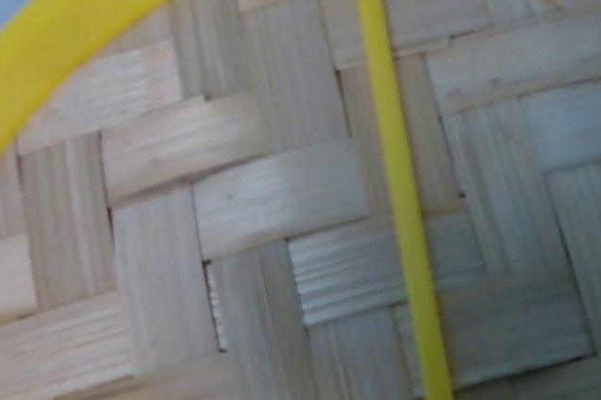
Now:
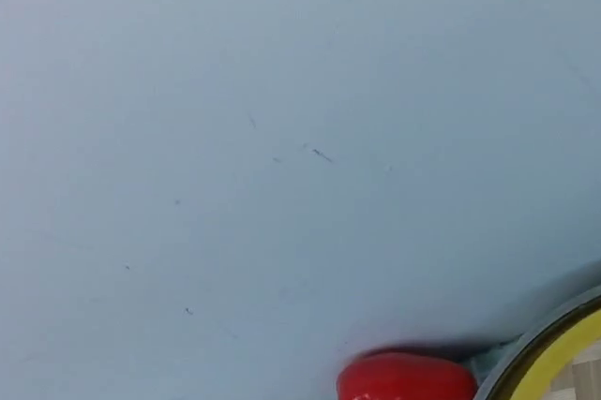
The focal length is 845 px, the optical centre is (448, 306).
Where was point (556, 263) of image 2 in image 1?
out of view
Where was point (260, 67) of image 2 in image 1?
out of view
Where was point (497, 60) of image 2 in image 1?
out of view
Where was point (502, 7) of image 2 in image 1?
out of view
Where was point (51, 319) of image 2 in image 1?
out of view
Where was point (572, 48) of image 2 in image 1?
out of view
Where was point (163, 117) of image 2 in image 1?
out of view
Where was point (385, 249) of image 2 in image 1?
out of view
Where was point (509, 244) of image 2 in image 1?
out of view
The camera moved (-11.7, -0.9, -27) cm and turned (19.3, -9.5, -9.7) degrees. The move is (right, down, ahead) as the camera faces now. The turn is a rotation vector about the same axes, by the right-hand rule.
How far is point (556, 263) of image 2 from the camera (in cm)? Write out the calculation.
In image 1: out of view, so can't triangulate
Estimated depth ~ 49.0 cm
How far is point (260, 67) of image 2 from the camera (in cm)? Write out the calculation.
In image 1: out of view, so can't triangulate
Estimated depth ~ 30.0 cm
